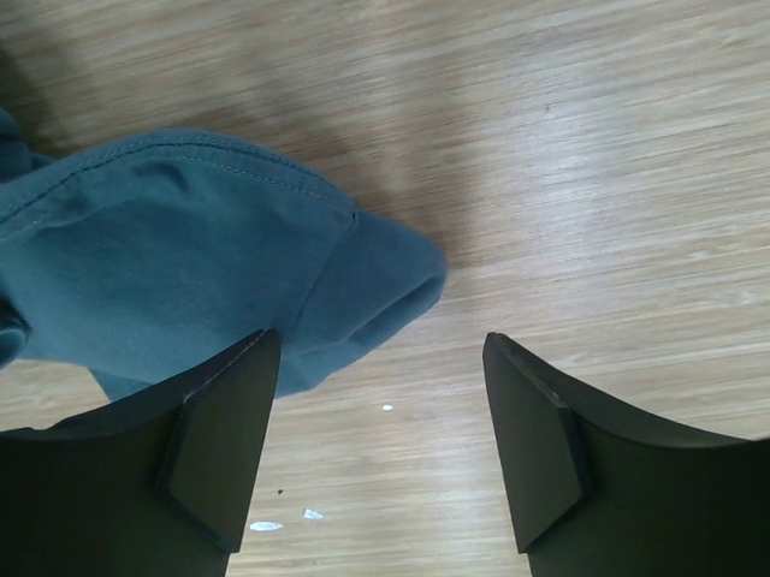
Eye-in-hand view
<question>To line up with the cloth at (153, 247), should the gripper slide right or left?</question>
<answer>left</answer>
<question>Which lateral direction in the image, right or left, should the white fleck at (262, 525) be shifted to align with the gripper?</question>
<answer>right</answer>
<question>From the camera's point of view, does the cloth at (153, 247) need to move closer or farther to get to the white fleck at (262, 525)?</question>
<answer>farther</answer>
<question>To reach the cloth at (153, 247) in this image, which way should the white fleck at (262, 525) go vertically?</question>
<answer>up</answer>
